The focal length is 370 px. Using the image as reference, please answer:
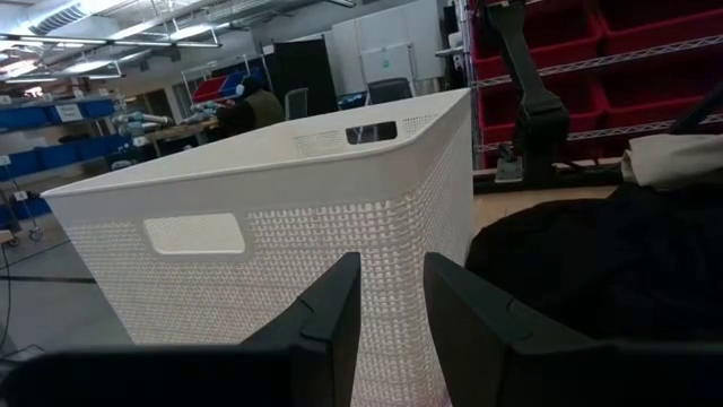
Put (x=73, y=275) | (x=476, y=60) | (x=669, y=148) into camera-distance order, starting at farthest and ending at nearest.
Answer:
(x=73, y=275) > (x=476, y=60) > (x=669, y=148)

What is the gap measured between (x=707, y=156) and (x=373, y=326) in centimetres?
46.8

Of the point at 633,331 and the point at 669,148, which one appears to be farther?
the point at 669,148

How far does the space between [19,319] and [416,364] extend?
326.5 centimetres

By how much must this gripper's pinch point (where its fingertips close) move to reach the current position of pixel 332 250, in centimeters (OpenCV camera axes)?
(-2.5, 0.1, 6.1)

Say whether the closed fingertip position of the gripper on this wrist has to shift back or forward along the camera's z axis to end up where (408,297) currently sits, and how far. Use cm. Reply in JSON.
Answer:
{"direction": "forward", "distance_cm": 6.4}

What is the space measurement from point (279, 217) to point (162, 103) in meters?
5.952

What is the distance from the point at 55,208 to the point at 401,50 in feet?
13.521

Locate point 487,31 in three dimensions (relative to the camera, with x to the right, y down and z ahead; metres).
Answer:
(0.257, -0.365, 0.756)

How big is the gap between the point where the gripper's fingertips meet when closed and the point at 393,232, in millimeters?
50

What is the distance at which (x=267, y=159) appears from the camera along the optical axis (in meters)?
0.506

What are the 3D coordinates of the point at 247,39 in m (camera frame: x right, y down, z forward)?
(-1.666, -2.399, 5.206)

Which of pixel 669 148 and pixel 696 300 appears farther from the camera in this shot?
pixel 669 148

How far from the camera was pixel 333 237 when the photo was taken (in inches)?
6.58

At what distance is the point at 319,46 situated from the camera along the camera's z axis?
3.858 meters

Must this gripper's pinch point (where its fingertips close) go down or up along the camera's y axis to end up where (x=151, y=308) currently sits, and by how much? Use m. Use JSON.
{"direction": "down", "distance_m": 0.048}

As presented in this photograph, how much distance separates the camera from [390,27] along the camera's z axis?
154.92 inches

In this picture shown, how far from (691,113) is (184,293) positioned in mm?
775

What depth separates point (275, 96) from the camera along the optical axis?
3.393 m

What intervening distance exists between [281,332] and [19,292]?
3979 millimetres

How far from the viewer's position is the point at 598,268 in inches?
12.15

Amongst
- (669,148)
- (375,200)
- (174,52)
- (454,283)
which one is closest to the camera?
(454,283)

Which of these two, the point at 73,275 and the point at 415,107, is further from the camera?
the point at 73,275

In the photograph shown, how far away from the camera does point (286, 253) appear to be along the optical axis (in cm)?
18.1

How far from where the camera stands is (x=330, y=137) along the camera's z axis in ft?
1.747

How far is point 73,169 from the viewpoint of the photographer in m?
3.777

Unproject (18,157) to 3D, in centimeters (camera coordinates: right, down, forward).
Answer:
(-331.8, -46.9, 347.4)
